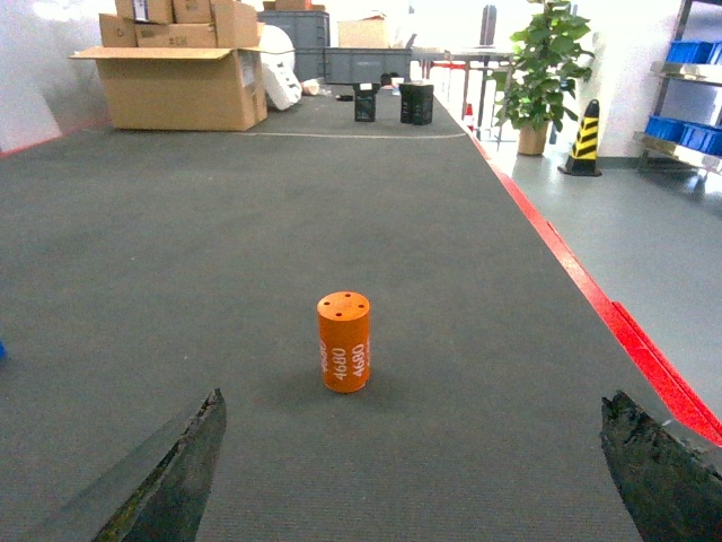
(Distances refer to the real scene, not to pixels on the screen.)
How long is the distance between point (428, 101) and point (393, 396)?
138.6cm

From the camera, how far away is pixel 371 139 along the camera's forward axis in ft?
4.49

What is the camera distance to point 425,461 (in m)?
0.34

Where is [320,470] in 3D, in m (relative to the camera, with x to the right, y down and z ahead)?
(-0.035, 0.138, 0.329)

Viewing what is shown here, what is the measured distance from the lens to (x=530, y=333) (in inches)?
19.16

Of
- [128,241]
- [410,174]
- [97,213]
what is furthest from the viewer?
[410,174]

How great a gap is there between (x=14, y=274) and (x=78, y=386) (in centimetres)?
30.2

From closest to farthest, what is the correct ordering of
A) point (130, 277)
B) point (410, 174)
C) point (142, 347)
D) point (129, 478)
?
point (129, 478) < point (142, 347) < point (130, 277) < point (410, 174)

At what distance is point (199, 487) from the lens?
8.5 cm

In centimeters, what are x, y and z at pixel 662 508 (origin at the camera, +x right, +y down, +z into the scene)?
(5.2, 4.0, 8.0)

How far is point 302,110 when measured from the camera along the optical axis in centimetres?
187.8

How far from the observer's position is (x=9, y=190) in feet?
3.04

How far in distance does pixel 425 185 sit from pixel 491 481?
734 mm

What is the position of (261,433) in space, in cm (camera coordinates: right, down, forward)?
(-8.6, 12.1, 35.9)

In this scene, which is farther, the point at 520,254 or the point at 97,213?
the point at 97,213

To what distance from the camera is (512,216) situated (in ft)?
2.67

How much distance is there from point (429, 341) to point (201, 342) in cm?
23.6

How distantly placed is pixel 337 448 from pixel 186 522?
0.28m

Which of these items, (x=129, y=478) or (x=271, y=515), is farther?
(x=271, y=515)

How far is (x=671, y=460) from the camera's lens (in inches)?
3.06

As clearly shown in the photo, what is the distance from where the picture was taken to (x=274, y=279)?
59.2 centimetres

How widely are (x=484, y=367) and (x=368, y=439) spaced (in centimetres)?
14.3

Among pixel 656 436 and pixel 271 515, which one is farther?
pixel 271 515
